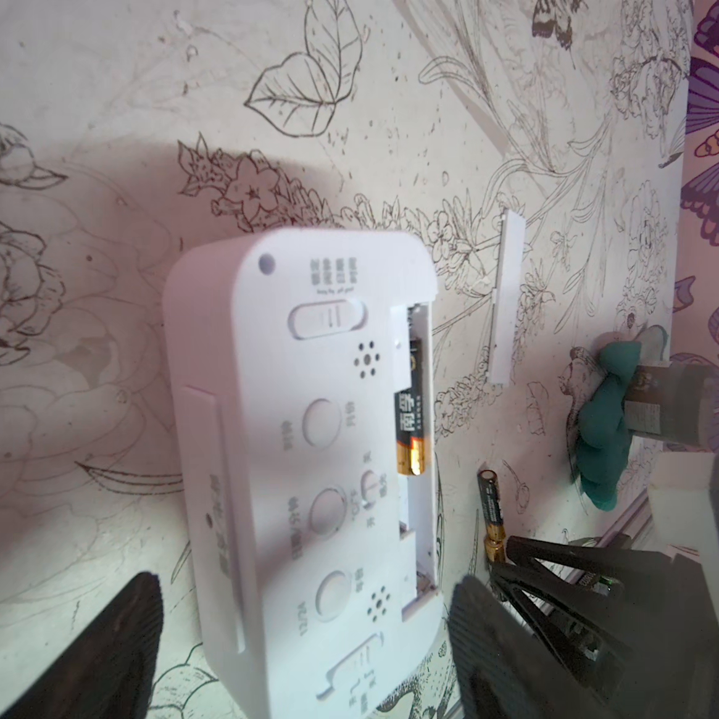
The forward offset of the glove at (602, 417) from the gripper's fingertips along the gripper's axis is 0.220 m.
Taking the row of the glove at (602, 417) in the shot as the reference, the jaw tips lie below it.
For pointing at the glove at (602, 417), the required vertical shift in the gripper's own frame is down.
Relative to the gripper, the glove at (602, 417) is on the right.
